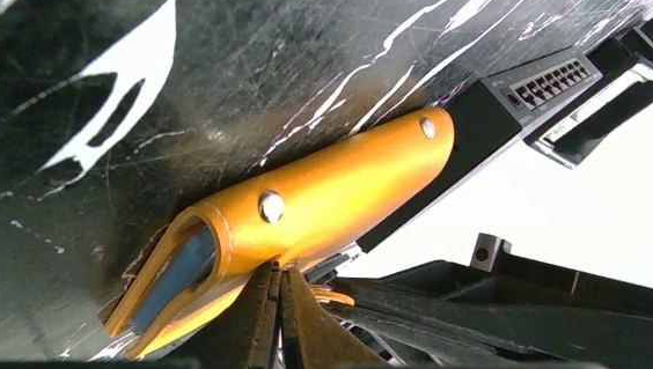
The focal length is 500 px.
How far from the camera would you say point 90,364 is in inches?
1.25

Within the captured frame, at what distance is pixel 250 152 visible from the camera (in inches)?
3.85

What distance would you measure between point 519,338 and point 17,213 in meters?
0.16

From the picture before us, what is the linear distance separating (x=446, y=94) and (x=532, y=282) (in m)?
0.10

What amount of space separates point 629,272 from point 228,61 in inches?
34.12

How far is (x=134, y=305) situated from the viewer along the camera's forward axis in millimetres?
118

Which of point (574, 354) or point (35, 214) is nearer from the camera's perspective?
point (35, 214)

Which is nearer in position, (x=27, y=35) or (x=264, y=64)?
(x=27, y=35)

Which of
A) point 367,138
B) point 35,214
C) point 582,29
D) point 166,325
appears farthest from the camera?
point 582,29

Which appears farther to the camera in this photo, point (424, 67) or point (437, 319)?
point (437, 319)

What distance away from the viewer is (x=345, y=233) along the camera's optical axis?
13.9cm

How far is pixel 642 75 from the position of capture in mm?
457

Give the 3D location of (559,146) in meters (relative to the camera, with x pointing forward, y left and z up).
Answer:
(0.543, -0.241, 0.039)

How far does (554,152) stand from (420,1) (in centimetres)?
49.3

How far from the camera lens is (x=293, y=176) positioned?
0.378 feet

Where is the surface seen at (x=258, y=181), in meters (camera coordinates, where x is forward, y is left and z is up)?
(0.108, 0.015, 0.001)

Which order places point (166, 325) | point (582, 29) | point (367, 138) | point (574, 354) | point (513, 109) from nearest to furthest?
point (166, 325)
point (367, 138)
point (574, 354)
point (513, 109)
point (582, 29)

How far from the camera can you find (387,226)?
9.36 inches

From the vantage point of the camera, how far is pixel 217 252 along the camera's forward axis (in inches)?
3.85

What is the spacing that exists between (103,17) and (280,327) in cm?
7.1

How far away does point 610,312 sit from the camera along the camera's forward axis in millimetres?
173

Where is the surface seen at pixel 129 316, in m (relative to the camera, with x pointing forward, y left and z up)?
(0.121, 0.050, -0.033)
